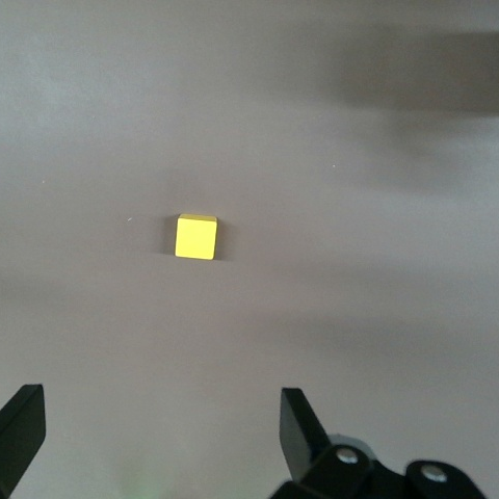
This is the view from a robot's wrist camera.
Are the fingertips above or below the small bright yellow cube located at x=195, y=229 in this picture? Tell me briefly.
The fingertips appear below the small bright yellow cube located at x=195, y=229 in the picture.
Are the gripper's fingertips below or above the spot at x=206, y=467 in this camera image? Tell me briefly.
In the camera image, the gripper's fingertips are above the spot at x=206, y=467.
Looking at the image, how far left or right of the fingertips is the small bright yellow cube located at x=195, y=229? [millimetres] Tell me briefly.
It's 18 mm right.
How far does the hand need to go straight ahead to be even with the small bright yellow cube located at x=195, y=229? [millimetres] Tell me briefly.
356 mm from the fingertips.
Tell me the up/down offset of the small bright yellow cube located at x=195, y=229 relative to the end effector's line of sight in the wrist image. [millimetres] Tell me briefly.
A correction of 47 mm up.
